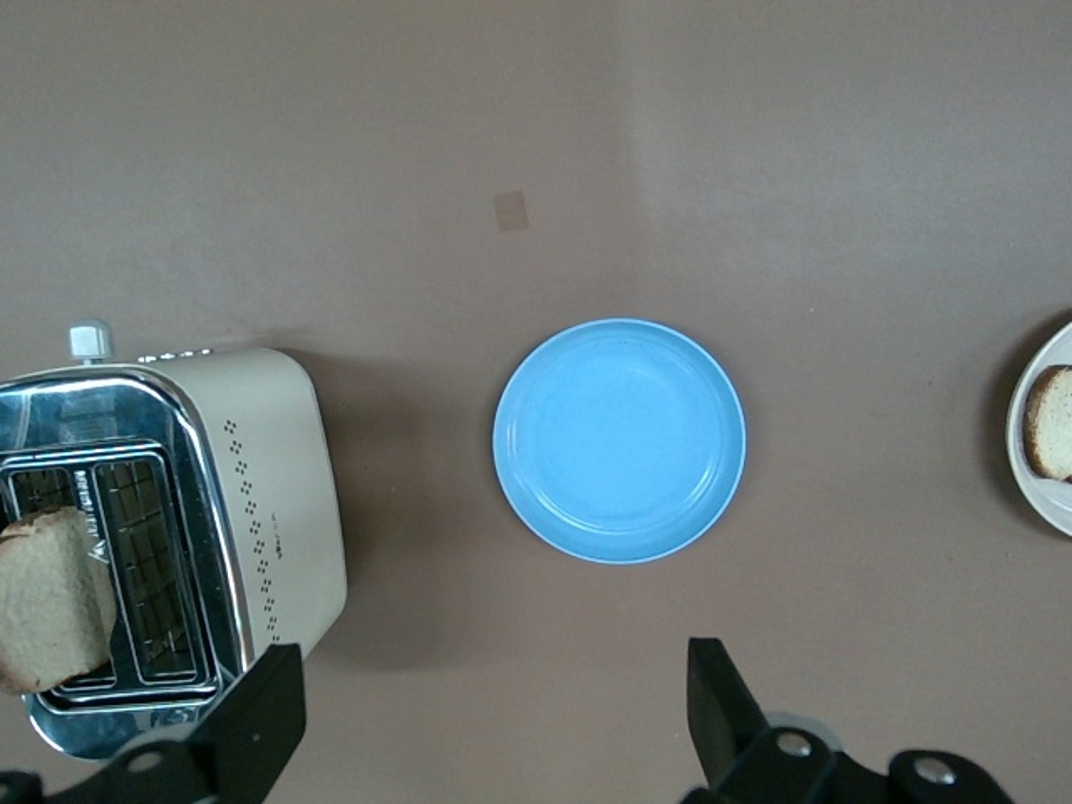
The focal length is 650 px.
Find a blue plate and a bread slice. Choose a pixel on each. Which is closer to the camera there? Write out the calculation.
Blue plate: pixel (620, 419), depth: about 52.6 cm
Bread slice: pixel (57, 595), depth: about 38.0 cm
Depths: 38.0 < 52.6
Closer: bread slice
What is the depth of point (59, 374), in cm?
37.2
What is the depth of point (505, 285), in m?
0.52
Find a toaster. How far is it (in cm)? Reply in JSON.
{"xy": [188, 453], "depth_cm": 37.0}
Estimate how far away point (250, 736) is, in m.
0.12
